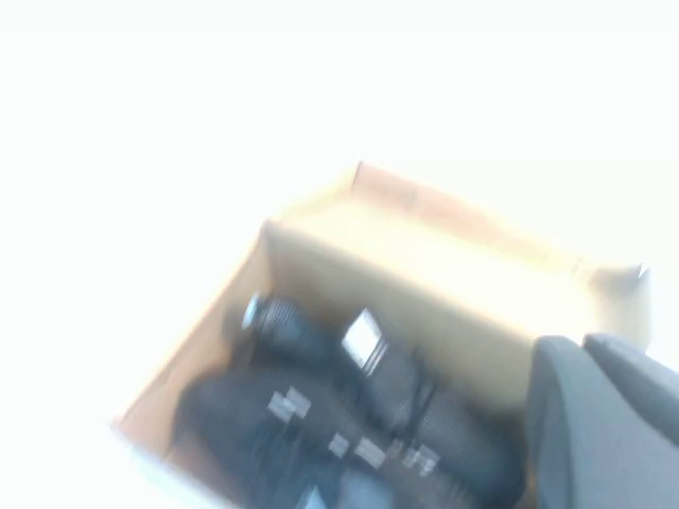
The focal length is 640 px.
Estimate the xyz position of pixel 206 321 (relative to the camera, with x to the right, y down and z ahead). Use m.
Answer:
(-0.105, 0.051, 0.542)

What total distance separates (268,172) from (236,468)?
0.401 metres

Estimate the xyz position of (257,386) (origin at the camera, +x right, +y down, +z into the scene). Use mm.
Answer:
(-61, 105, 536)

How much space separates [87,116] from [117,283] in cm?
29.7

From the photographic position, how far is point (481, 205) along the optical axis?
681 millimetres

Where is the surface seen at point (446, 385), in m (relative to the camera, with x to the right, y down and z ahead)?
(0.099, 0.106, 0.548)

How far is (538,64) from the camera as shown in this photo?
2.211 feet

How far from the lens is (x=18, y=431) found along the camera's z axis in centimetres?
60.2

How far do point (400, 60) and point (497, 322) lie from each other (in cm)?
39.5

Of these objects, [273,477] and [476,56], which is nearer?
[273,477]

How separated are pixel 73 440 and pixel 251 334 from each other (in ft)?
0.618

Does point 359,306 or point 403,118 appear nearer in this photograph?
point 359,306

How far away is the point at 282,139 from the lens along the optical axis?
2.729ft

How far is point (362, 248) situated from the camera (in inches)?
22.87

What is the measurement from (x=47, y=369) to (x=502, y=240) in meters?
0.479

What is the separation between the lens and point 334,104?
34.18 inches

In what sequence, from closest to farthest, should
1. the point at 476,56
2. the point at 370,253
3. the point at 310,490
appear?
the point at 310,490, the point at 370,253, the point at 476,56

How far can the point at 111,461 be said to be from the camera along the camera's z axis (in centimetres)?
58.1

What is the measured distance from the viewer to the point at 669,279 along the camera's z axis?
67.2cm

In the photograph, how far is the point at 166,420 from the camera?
0.540 m

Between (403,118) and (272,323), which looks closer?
(272,323)

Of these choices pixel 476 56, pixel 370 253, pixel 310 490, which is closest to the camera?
pixel 310 490

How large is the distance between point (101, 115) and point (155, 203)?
0.191m
